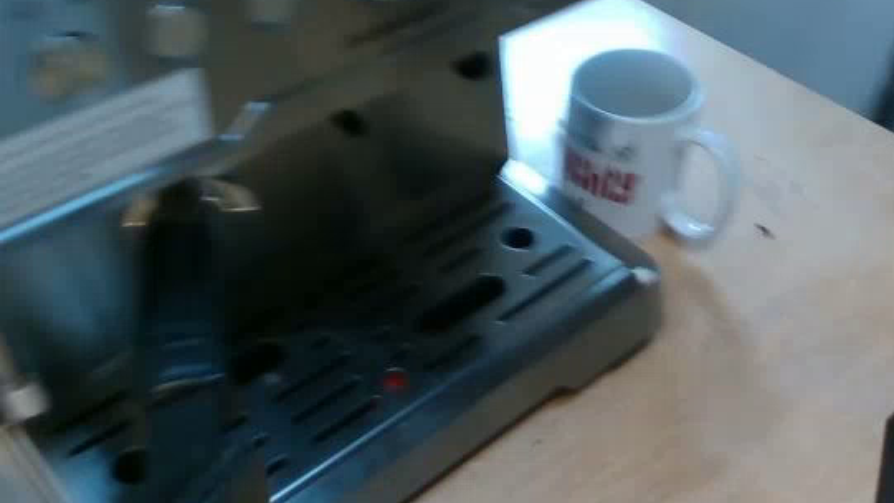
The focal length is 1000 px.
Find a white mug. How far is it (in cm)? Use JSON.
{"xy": [630, 129], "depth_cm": 56.7}
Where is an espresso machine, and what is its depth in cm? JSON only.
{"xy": [266, 212], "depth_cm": 47.1}
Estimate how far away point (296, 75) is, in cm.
30.8
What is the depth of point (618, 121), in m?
0.565
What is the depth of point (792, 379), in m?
0.556
